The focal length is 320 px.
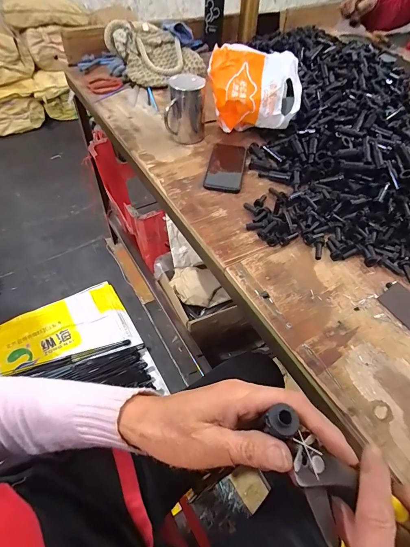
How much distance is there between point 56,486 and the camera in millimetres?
396

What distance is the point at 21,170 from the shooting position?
1.788 metres

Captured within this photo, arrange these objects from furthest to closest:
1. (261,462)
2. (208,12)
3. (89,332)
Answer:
(89,332), (208,12), (261,462)

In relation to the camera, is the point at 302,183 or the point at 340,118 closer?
the point at 302,183

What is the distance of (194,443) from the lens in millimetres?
213

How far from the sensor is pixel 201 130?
74.8 centimetres

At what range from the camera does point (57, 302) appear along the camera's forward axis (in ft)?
4.161

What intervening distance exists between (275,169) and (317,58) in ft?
1.637

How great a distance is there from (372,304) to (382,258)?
0.092 metres

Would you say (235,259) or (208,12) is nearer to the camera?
(235,259)

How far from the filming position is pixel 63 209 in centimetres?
159.3

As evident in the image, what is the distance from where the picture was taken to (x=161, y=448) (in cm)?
22.3

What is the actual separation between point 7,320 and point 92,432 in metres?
1.167

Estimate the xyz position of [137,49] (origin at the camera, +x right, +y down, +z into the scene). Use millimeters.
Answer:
(-186, -619, 876)

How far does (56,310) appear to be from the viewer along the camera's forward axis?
1234mm

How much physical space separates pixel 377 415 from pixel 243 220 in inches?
13.91

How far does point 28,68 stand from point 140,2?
3.068ft

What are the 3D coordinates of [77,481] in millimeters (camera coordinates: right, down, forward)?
(-161, 263, 402)

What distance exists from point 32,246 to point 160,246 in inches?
26.99

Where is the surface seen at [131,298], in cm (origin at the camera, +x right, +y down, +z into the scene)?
(-29.6, 10.3, 128.5)

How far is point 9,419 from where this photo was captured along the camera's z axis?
303 millimetres

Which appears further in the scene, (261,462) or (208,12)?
(208,12)

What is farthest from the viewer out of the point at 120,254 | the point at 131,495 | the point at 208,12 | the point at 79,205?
the point at 79,205
